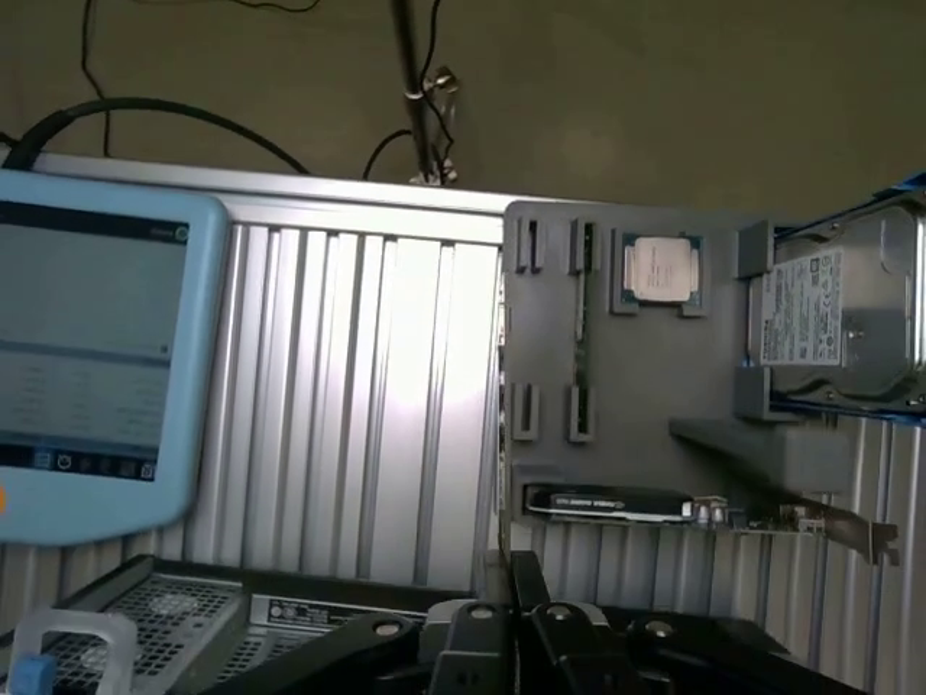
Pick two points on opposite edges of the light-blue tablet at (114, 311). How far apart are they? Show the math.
Real size: about 22.0 cm
Edges: (114, 183), (114, 536)
Apparent size = 536 - 183 = 353 px
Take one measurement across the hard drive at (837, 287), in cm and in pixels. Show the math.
Real size: about 10.3 cm
Edges: (837, 216), (837, 409)
Apparent size = 409 - 216 = 193 px
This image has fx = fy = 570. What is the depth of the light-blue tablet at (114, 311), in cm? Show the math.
Distance from the camera = focal length * real size / apparent size = 570 * 22.0 / 353 = 35.5 cm
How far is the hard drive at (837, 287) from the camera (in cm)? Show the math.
Distance from the camera = focal length * real size / apparent size = 570 * 10.3 / 193 = 30.4 cm
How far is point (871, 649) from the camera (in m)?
0.395
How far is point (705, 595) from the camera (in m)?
0.393
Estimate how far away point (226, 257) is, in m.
0.377
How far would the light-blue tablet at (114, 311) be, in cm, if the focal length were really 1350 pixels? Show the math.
Distance from the camera = focal length * real size / apparent size = 1350 * 22.0 / 353 = 84.1 cm
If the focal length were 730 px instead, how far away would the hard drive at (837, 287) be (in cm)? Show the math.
Distance from the camera = focal length * real size / apparent size = 730 * 10.3 / 193 = 39.0 cm
